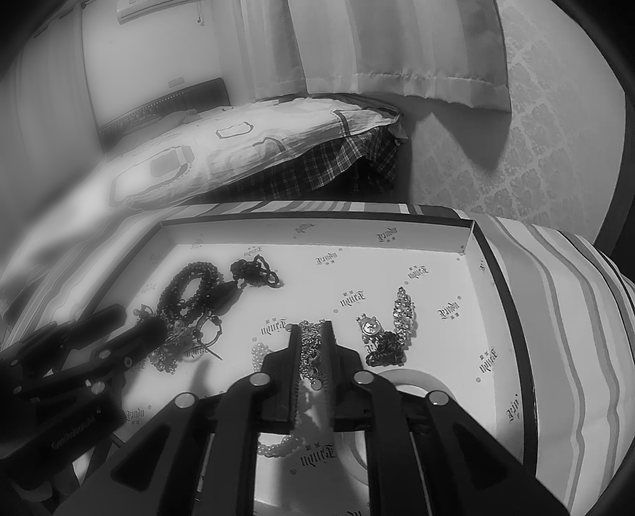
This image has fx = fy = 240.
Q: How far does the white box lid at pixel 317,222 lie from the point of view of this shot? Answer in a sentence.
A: That's 20.5 cm.
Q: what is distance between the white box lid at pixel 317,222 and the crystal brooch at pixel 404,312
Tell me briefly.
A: About 10.4 cm, straight-line.
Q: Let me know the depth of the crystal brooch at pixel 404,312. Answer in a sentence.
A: Its depth is about 15.2 cm.
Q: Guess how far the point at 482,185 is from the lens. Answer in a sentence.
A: It's roughly 54.3 cm from the lens.
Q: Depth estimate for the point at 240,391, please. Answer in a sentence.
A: Its depth is about 7.0 cm.
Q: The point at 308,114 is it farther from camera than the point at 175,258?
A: Yes
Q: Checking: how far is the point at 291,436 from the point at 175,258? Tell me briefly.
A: roughly 21.9 cm
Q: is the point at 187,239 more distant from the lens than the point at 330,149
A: No
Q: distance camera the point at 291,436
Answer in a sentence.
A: That's 10.8 cm.
